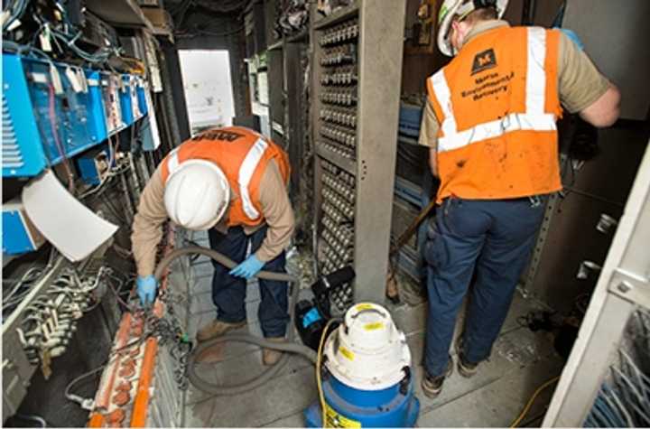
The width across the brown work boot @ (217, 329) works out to 0.09 m.
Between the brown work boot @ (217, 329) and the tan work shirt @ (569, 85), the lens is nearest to the tan work shirt.
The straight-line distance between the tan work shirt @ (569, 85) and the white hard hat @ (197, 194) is 1.33 m.
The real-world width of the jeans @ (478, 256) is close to 0.39 m.
